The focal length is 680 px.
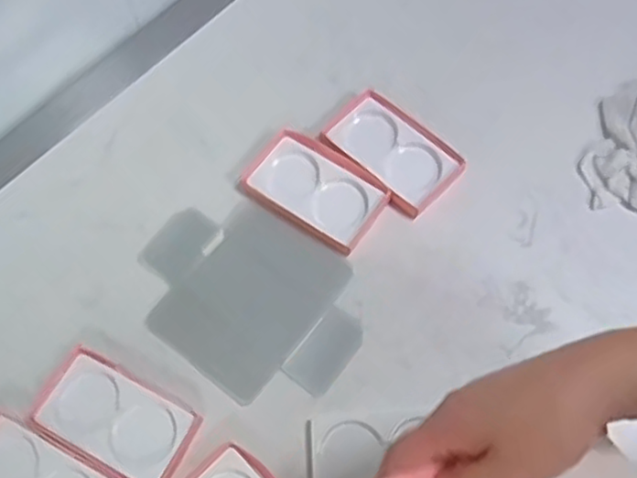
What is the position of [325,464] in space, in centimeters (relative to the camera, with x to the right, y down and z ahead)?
(0.6, 20.5, 62.2)

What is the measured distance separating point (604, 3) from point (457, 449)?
69.5cm

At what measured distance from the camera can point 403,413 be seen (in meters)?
0.638

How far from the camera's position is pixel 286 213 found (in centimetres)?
73.3

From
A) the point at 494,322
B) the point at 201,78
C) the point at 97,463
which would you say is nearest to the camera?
the point at 97,463

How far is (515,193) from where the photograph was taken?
2.422 feet

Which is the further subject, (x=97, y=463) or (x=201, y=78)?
(x=201, y=78)

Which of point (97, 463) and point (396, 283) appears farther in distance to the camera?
point (396, 283)

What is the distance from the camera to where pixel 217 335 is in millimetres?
695

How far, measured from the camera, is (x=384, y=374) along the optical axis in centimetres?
66.1

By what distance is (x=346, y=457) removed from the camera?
62.3 centimetres

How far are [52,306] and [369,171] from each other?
0.358 meters

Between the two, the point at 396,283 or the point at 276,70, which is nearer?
the point at 396,283

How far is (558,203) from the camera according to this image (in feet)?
2.418

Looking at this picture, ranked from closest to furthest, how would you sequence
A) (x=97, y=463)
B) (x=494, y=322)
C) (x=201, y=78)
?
1. (x=97, y=463)
2. (x=494, y=322)
3. (x=201, y=78)

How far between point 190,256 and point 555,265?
38.5cm

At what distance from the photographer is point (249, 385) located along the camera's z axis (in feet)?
2.199

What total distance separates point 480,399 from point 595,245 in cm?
37.8

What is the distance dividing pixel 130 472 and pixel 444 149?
0.457 meters

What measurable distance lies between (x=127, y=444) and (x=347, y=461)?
201mm

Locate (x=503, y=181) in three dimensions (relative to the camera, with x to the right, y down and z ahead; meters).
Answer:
(0.204, -0.063, 0.753)

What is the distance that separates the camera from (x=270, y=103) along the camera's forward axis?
2.569 ft

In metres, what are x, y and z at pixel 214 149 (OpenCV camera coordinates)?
(-0.117, -0.100, 0.766)
